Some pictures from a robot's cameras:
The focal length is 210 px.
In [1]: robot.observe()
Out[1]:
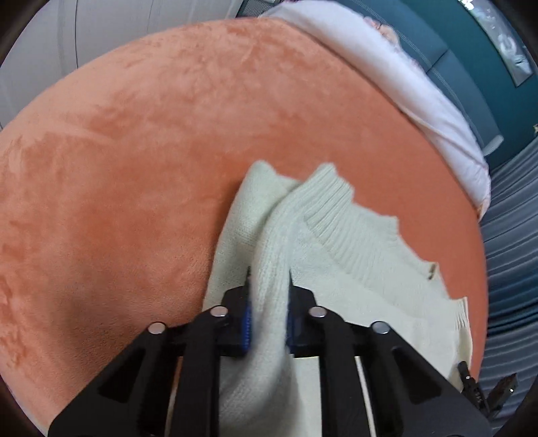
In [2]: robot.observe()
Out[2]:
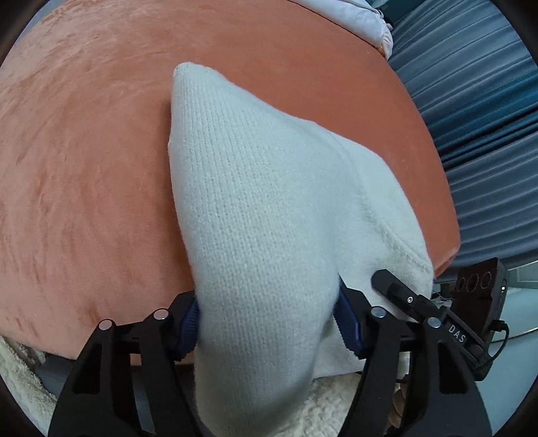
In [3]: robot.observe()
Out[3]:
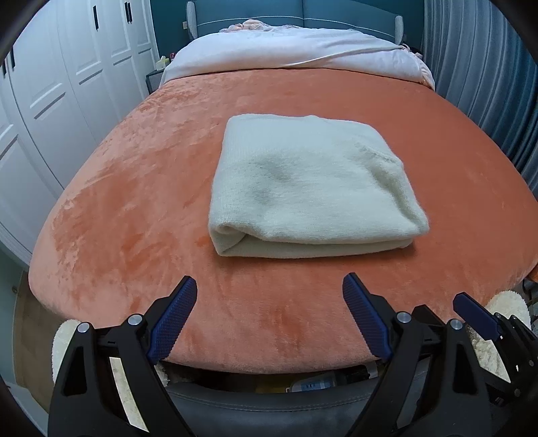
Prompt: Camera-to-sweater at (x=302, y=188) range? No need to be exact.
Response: Around 21cm.

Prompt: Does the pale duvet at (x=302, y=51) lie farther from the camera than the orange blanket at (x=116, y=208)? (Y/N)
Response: Y.

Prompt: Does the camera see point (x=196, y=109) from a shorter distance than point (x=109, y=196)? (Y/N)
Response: N.

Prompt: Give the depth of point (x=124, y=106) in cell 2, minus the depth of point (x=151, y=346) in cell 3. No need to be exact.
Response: 11cm.

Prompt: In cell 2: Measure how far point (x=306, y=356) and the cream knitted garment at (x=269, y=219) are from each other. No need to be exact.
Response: Around 7cm.

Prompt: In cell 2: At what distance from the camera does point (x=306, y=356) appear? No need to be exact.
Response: Around 9cm.

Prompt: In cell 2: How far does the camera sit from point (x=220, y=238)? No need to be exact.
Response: Around 9cm.

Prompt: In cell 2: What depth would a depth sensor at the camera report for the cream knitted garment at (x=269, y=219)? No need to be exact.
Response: Around 10cm.

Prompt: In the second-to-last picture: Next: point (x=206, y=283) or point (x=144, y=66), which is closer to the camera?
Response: Point (x=206, y=283).

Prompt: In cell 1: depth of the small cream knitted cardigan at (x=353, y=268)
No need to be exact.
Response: Around 18cm.

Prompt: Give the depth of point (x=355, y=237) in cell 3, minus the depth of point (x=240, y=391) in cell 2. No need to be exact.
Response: 11cm.

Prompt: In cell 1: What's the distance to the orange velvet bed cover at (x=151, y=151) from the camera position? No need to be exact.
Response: Around 15cm.

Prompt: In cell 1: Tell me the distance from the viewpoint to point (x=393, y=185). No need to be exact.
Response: Around 31cm.

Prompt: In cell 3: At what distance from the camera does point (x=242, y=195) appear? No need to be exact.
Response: Around 20cm.

